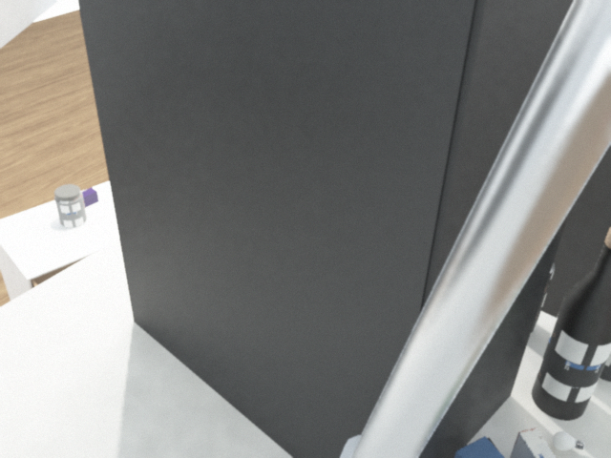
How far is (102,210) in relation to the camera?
2.054 m

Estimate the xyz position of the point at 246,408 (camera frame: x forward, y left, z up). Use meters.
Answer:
(0.907, 0.080, -0.247)

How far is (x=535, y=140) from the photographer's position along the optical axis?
375 mm

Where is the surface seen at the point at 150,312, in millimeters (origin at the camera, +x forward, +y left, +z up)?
(1002, 235, -126)

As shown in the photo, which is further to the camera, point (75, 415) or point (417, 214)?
point (75, 415)

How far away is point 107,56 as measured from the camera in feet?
2.526

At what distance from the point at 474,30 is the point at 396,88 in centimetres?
7.8

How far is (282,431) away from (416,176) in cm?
47.7

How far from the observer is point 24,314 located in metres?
1.073

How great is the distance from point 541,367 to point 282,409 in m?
0.374

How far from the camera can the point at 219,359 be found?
35.52 inches

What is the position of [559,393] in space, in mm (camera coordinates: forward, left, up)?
(906, -348, -226)

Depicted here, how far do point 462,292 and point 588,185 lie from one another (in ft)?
3.236

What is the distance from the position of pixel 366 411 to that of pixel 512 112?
1.158 feet

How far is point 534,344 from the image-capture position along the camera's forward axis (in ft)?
3.441

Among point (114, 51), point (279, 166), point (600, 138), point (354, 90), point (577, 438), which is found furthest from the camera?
point (577, 438)

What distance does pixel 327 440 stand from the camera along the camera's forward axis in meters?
0.787

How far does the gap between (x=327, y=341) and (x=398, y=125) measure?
11.00 inches

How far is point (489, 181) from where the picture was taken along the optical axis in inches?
16.32

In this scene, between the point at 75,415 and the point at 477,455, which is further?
the point at 75,415

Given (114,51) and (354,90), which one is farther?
(114,51)

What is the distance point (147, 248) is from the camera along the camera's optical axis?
0.913m

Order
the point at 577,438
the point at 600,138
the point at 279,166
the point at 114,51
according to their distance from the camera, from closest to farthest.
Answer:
1. the point at 600,138
2. the point at 279,166
3. the point at 114,51
4. the point at 577,438
